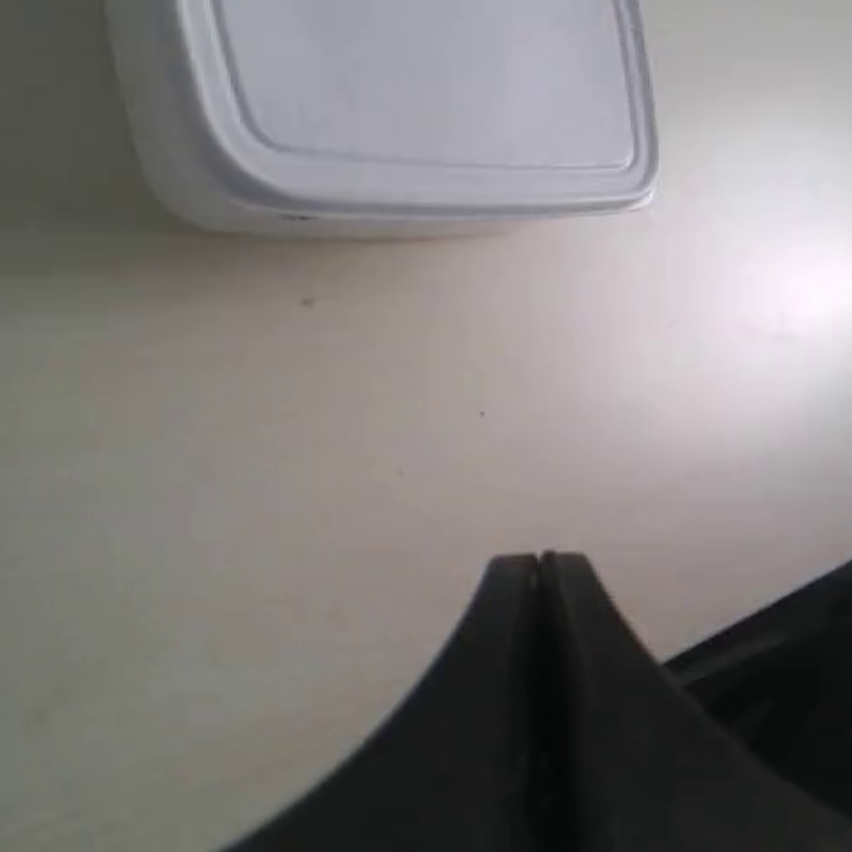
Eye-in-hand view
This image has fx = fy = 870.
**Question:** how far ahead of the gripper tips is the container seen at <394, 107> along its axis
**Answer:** About 179 millimetres.

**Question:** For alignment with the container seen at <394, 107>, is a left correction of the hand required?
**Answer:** Yes.

